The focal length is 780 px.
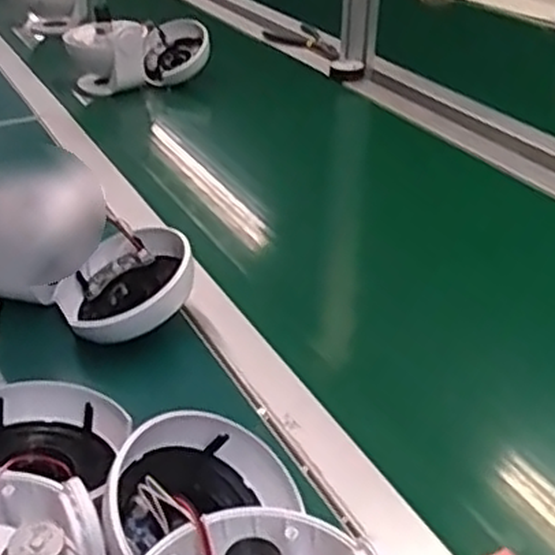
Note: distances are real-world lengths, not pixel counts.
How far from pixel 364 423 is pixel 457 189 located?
1.570 feet

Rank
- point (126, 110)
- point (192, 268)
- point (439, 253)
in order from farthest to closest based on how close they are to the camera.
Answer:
point (439, 253), point (126, 110), point (192, 268)

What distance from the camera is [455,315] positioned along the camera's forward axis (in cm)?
148.9

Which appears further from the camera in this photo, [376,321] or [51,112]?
[376,321]

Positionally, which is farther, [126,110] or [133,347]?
[126,110]

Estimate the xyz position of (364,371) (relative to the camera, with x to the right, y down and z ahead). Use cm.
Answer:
(17.3, 18.6, 156.4)

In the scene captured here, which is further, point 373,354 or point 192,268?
point 373,354

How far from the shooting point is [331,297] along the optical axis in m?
1.48

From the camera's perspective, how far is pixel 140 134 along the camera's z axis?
113.5cm

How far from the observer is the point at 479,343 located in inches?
57.79

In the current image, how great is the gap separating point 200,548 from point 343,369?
1183mm

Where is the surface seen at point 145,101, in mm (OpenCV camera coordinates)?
(-191, -255, 1123)

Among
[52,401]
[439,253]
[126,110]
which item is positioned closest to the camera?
[52,401]

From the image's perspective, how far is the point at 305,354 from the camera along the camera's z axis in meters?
1.49

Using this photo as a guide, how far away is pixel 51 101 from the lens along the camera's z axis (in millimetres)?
1035

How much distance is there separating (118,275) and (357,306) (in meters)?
0.89

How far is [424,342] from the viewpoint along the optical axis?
1521 millimetres

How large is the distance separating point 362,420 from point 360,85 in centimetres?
67.4

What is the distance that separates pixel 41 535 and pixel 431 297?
1.19 metres

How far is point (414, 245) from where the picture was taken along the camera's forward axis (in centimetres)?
143.9

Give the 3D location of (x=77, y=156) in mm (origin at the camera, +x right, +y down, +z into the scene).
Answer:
(-268, -162, 1034)

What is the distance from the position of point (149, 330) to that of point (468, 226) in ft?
3.10

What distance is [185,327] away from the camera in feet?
2.04
